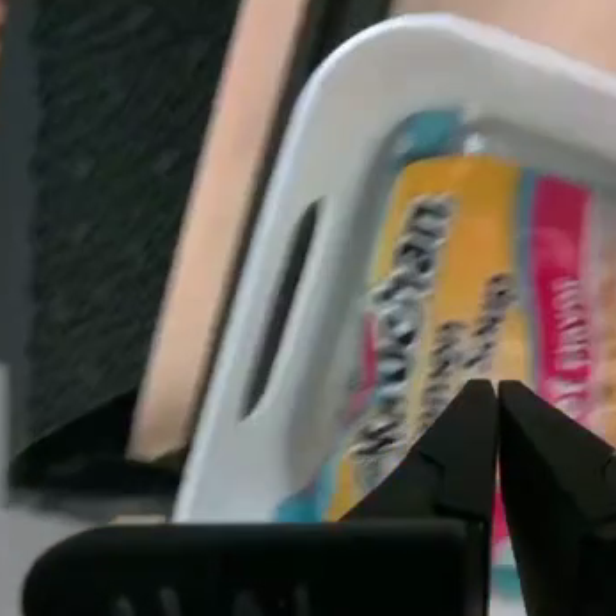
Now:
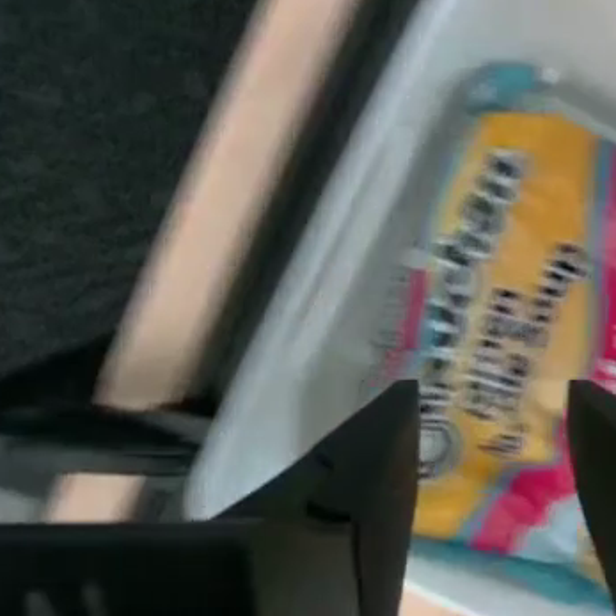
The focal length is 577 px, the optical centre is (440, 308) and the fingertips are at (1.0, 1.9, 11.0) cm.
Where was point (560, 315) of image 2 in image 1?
[500, 340]
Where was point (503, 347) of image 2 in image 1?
[450, 376]
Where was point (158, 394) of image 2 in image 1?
[172, 442]
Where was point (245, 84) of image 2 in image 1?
[211, 153]
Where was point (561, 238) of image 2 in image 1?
[493, 270]
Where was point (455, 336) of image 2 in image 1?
[406, 371]
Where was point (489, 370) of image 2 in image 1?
[440, 399]
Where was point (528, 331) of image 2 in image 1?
[471, 359]
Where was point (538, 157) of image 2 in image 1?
[461, 197]
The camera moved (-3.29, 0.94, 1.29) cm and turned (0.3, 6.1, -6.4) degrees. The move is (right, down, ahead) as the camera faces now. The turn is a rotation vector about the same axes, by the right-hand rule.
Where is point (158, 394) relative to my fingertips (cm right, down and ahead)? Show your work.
Match in image 1: (172, 442)
Lens distortion: small
Without the rotation = (172, 442) rotated by (-0.3, -6.1, 6.4) degrees = (78, 417)
Parallax in x = 78 − 158 = -80 px
Pixels from centre = 78 − 440 = -362 px
Depth = (focal length × move right − pixels from centre × move ahead) ÷ parallax = (577 × (-3.29) − (-362) × 1.29) ÷ (-80) = (-1898.33 − (-466.98)) ÷ (-80) = -1431.35 ÷ (-80) = 17.9 cm
Right of the camera = (x − centre x) × depth ÷ focal length = (158 − 440) × 17.9 ÷ 577 = -8.7 cm
Down from the camera = (y − centre y) × depth ÷ focal length = (394 − 308) × 17.9 ÷ 577 = 2.7 cm
From the fingertips = (right, down, depth) − fingertips = (-8.7, 2.7, 17.9) − (1.0, 1.9, 11.0) = (-9.7, 0.8, 6.9) cm
Would closing now pinch that exact spot? no
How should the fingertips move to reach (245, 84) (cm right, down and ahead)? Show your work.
Match in image 1: (211, 153)
Lens distortion: small
Without the rotation = (211, 153) rotated by (-0.3, -6.1, 6.4) degrees = (157, 120)
Parallax in x = 157 − 245 = -88 px
Pixels from centre = 157 − 440 = -283 px
Depth = (focal length × move right − pixels from centre × move ahead) ÷ parallax = (577 × (-3.29) − (-283) × 1.29) ÷ (-88) = (-1898.33 − (-365.07)) ÷ (-88) = -1533.26 ÷ (-88) = 17.4 cm
Right of the camera = (x − centre x) × depth ÷ focal length = (245 − 440) × 17.4 ÷ 577 = -5.9 cm
Down from the camera = (y − centre y) × depth ÷ focal length = (84 − 308) × 17.4 ÷ 577 = -6.8 cm
From the fingertips = (right, down, depth) − fingertips = (-5.9, -6.8, 17.4) − (1.0, 1.9, 11.0) = (-6.9, -8.7, 6.4) cm
Would closing now pinch that exact spot? no
